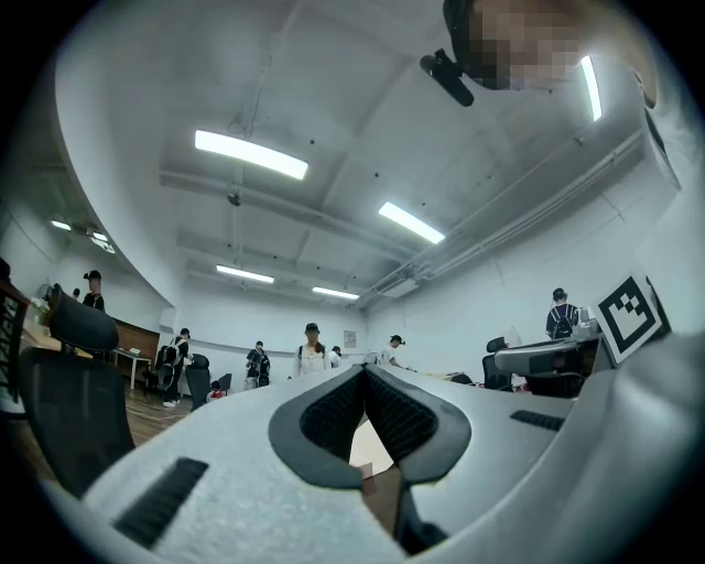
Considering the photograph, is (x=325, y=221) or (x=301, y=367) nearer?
(x=301, y=367)

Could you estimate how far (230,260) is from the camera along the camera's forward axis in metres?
3.084

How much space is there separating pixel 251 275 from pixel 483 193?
4.826 metres

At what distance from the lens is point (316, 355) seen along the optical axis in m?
1.876

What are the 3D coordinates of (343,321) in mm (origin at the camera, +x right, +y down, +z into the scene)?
(-536, 1248, 5314)

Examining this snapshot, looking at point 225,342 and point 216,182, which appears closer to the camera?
point 216,182

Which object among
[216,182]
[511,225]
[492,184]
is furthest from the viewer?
[492,184]

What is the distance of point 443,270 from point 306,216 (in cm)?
282.0

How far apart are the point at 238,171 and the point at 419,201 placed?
2.947m

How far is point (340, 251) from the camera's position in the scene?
3679 mm

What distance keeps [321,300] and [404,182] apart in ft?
12.742

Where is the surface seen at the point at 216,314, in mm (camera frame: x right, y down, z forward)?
(-3673, 816, 3472)

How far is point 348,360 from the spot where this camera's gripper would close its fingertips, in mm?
5319

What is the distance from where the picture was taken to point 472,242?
3.132 metres

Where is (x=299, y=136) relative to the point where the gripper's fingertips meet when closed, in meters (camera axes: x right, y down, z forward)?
(-0.795, -1.964, 1.571)

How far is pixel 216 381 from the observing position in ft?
8.697

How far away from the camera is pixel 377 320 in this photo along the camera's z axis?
528.6 centimetres

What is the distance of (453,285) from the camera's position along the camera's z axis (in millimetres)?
3421

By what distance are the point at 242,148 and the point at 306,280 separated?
349.0cm

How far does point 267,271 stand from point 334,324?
2.557 meters

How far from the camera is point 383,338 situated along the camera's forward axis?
15.842 ft

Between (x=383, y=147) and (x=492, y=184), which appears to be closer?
(x=383, y=147)

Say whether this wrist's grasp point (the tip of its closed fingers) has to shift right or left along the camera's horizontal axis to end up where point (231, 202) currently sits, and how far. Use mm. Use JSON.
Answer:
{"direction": "left", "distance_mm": 1532}

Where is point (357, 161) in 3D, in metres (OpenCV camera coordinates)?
(-0.032, -1.746, 2.086)

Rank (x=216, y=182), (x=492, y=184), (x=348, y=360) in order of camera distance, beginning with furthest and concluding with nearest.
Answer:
(x=348, y=360), (x=492, y=184), (x=216, y=182)

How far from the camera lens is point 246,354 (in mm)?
3547

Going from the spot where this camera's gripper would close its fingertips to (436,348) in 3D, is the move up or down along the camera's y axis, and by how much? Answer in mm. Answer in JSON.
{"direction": "down", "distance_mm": 1423}
